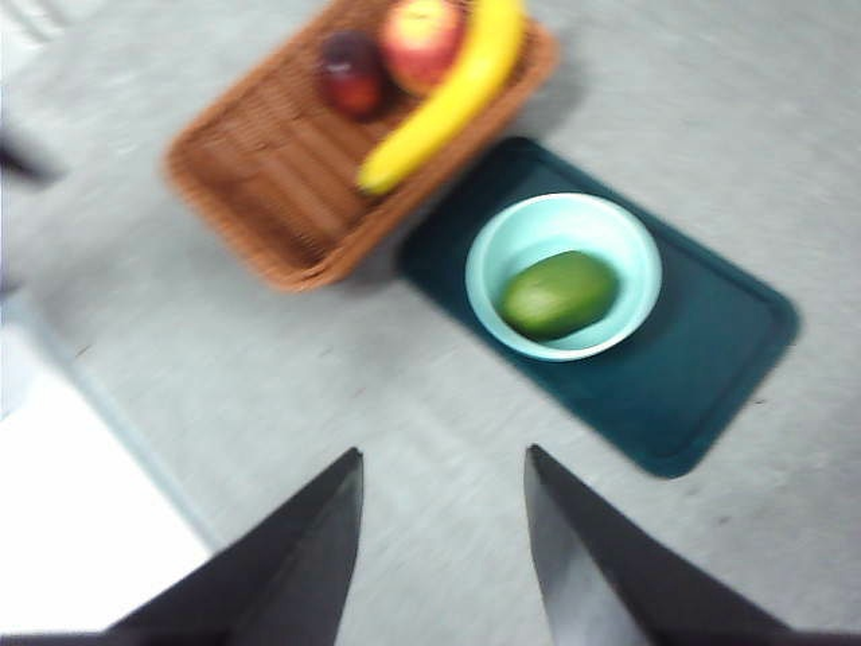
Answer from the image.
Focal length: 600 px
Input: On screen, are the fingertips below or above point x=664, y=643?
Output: Above.
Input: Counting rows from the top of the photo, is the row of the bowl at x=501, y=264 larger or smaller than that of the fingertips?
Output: Smaller.
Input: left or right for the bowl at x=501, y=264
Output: Right.
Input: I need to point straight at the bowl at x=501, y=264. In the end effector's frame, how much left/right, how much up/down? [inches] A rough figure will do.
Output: Right 2 inches, down 2 inches.
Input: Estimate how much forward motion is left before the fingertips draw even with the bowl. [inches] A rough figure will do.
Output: 13 inches.
